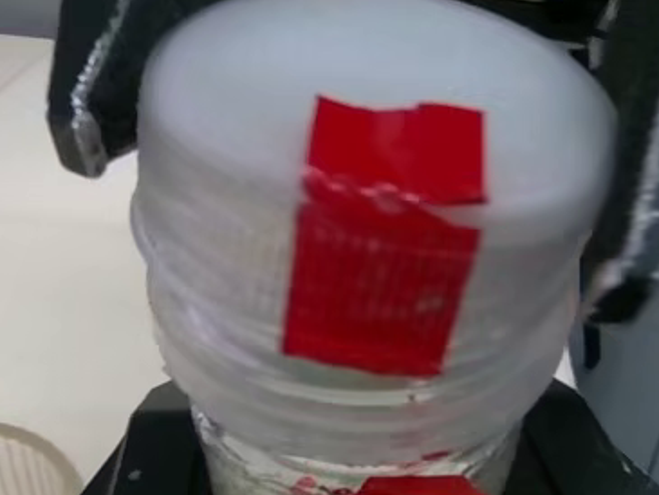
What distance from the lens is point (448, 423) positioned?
57 mm

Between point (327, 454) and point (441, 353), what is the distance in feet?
0.04

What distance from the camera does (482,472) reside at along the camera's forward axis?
63mm

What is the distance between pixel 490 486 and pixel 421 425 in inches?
0.60

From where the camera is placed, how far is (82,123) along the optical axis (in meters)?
0.06

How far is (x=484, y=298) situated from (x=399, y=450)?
1.4 cm

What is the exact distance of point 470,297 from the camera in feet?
0.17

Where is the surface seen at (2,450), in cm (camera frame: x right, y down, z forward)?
(-7.8, 4.9, 16.0)

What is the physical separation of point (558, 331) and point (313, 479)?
2.4cm

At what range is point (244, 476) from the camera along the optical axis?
6.2cm

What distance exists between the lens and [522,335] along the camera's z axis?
0.06m

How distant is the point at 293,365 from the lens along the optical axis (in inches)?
2.12

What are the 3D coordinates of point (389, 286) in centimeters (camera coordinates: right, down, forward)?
(0.4, 0.3, 5.2)

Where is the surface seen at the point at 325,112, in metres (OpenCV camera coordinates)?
(0.000, -0.010, 0.056)

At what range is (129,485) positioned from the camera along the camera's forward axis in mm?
62

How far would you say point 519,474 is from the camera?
0.223 ft
